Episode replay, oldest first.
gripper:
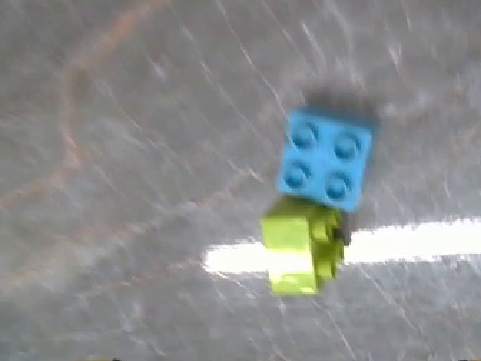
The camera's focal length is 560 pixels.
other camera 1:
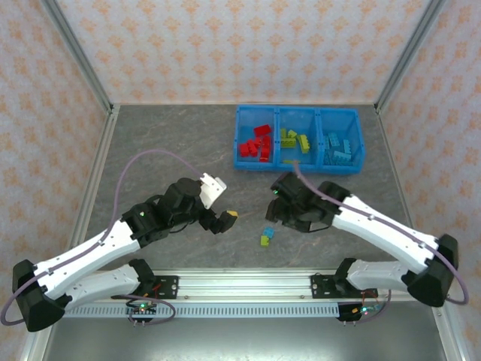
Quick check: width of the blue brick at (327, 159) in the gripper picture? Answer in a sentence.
The blue brick at (327, 159) in the gripper picture has a width of 3.2 cm.
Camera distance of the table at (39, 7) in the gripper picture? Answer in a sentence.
The table at (39, 7) in the gripper picture has a depth from the camera of 25.1 cm.
